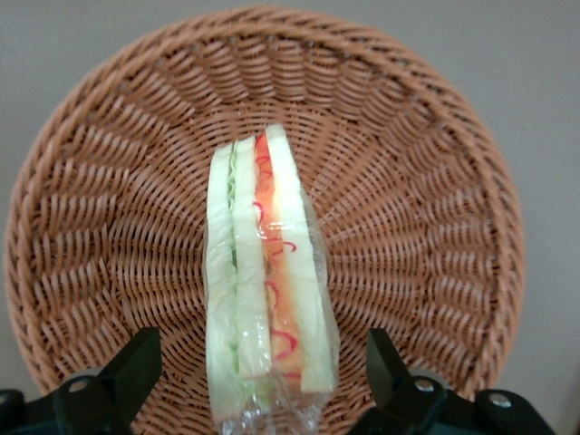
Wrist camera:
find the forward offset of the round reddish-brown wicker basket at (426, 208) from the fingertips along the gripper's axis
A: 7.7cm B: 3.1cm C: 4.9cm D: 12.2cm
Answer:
A
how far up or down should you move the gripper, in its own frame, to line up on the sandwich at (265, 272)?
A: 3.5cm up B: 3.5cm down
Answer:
A
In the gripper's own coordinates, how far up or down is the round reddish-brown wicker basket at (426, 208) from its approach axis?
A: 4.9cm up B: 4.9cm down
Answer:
A
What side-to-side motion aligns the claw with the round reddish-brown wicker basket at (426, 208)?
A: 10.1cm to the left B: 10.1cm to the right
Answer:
B
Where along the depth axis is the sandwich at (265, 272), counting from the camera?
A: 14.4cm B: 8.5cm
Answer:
A
